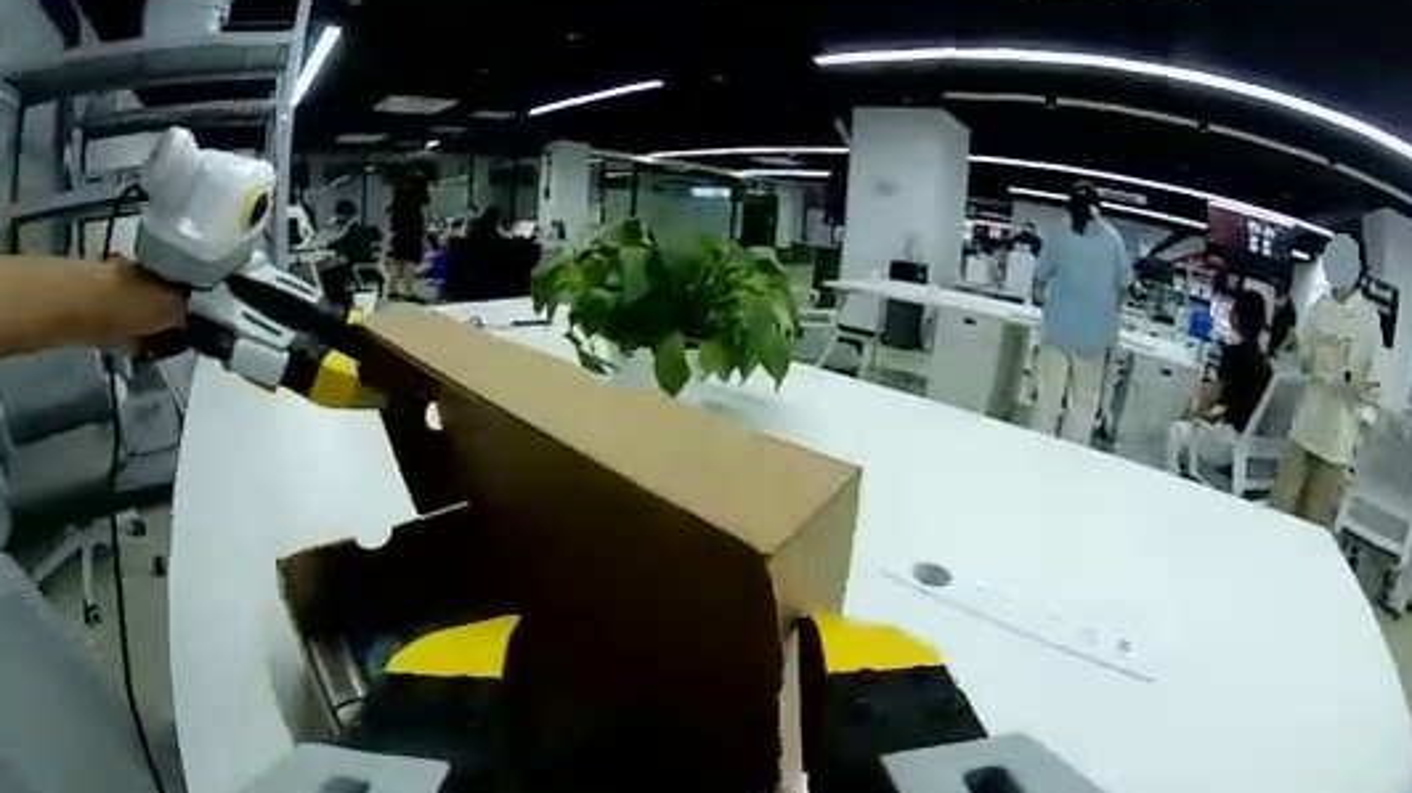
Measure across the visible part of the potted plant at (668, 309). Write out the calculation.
Real size ≈ 35.8 cm
Edge pixels: (534, 273), (793, 344)
Size in pixels = sqrt((793 - 534)^2 + (344 - 273)^2) = 269 px
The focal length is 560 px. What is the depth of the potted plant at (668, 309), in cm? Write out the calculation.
Distance from the camera = focal length * real size / size in pixels = 560 * 35.8 / 269 = 74.5 cm
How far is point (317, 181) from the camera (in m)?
5.487
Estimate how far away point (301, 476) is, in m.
0.567
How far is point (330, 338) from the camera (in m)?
0.315
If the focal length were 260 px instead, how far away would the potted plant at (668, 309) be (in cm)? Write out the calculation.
Distance from the camera = focal length * real size / size in pixels = 260 * 35.8 / 269 = 34.6 cm
